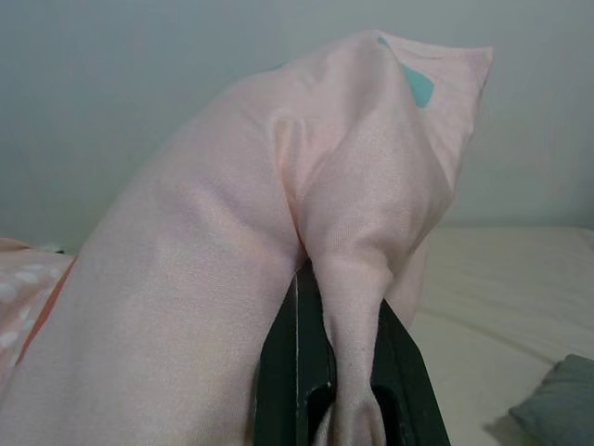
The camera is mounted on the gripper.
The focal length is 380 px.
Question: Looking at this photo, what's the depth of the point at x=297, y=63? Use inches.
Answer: That's 6 in.

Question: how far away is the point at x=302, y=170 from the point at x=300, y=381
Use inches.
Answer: I'd say 3 in.

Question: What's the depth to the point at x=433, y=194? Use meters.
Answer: It's roughly 0.12 m from the lens.

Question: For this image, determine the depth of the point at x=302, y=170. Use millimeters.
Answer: It's roughly 117 mm from the lens.

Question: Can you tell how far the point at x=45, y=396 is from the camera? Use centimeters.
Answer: It's roughly 8 cm from the lens.

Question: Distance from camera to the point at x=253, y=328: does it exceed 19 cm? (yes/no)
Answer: No.

